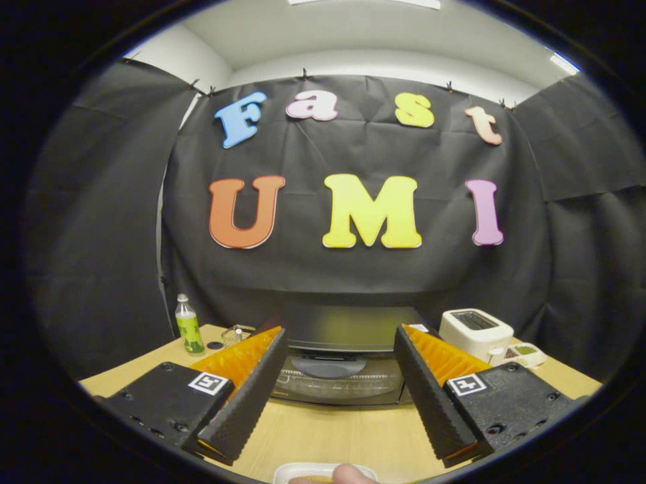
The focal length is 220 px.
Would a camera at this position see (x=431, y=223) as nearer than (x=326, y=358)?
No

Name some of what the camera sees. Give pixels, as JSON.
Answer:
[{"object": "black glass-doored toaster oven", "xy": [342, 359]}]

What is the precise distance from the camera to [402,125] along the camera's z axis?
2.503ft

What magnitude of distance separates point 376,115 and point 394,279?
2.588 feet

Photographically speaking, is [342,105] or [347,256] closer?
[347,256]

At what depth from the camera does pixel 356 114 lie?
0.778m

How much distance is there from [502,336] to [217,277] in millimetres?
861

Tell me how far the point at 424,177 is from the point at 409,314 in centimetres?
59.6

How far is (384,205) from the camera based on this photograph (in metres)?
0.725

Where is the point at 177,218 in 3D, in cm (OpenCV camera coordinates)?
(-59.3, -11.2, 72.5)

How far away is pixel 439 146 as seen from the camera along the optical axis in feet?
2.437

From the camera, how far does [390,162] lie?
2.467 ft

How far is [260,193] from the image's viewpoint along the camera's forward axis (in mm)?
754

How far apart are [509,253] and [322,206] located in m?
0.795

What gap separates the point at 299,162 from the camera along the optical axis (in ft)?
2.522

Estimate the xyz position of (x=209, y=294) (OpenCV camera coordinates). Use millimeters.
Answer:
(-433, 223, 712)

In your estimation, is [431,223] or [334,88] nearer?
[431,223]

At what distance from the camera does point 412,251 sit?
0.690 meters
